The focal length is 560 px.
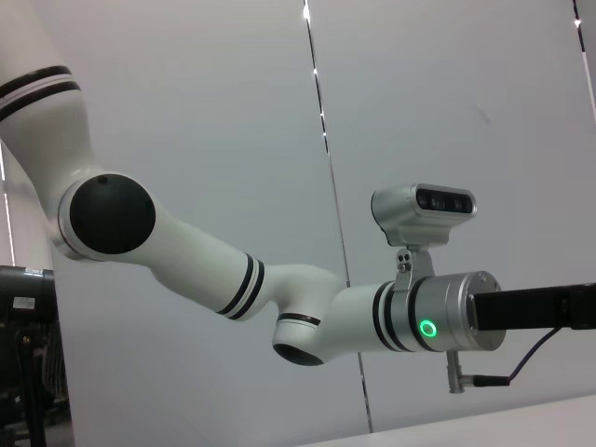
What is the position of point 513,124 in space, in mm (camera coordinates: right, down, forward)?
(327, -157, 888)

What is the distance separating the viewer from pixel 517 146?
34.86 inches

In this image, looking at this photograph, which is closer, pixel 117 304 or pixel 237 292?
pixel 237 292

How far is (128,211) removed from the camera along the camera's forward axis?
1.482 ft

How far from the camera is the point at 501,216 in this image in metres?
0.876

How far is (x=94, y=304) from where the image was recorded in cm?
83.0

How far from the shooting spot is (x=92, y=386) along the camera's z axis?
820 mm

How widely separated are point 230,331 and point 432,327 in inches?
17.58

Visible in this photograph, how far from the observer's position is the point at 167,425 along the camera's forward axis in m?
0.821

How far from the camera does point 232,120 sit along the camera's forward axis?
86.2 centimetres

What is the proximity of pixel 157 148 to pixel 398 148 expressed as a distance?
14.44 inches

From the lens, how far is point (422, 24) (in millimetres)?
887

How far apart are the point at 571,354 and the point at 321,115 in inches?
20.63

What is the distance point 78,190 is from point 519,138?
68.4cm

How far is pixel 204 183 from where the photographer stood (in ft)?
2.797

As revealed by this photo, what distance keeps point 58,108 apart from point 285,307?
0.864ft

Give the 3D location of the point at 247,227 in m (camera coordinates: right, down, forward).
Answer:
(-0.086, 0.004, 0.851)

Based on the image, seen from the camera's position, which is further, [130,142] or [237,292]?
[130,142]

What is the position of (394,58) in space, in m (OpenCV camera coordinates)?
(0.140, -0.260, 0.882)

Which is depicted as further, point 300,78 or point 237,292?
point 300,78

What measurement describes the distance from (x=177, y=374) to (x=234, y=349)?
0.291ft
